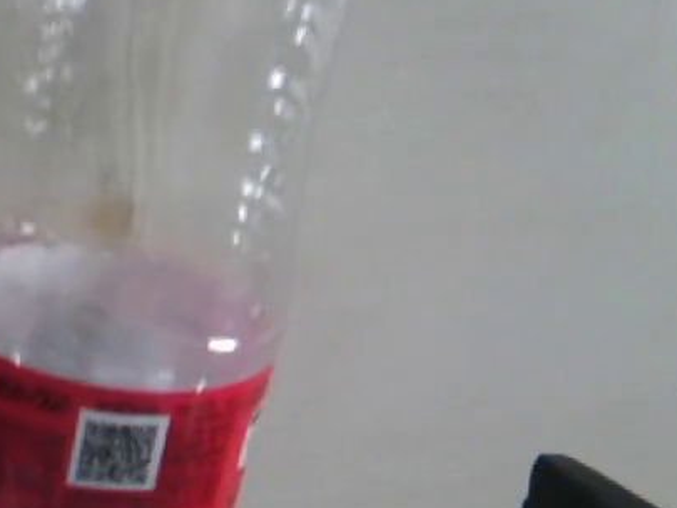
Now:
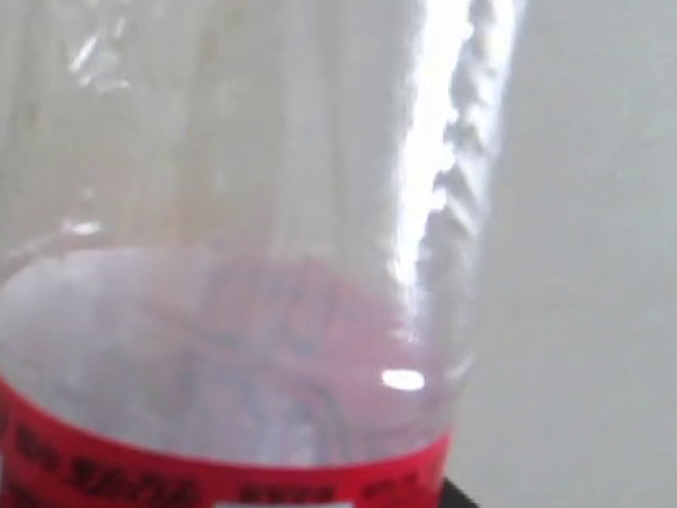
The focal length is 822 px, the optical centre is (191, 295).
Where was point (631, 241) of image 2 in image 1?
[613, 170]
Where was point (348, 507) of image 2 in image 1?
moved
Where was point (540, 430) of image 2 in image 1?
[523, 333]
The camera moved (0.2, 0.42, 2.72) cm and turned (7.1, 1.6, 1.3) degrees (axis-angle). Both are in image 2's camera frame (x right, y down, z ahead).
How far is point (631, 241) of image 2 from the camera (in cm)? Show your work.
Match in image 1: (613, 170)
Lens distortion: small
With the camera's turn undone = (613, 170) rotated by (-7.1, -1.6, -1.3) degrees = (578, 265)
Parallax in x = 578 − 631 = -53 px
Pixels from centre = 578 − 191 = 387 px
Depth = (focal length × move right − pixels from centre × move ahead) / parallax = (822 × 0.2 − 387 × 2.72) / (-53) = (164.4 − 1052.64) / (-53) = -888.24 / (-53) = 16.8 cm
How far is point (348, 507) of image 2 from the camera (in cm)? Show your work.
Match in image 1: it moved, so can't triangulate
Estimated depth ≈ 8.2 cm
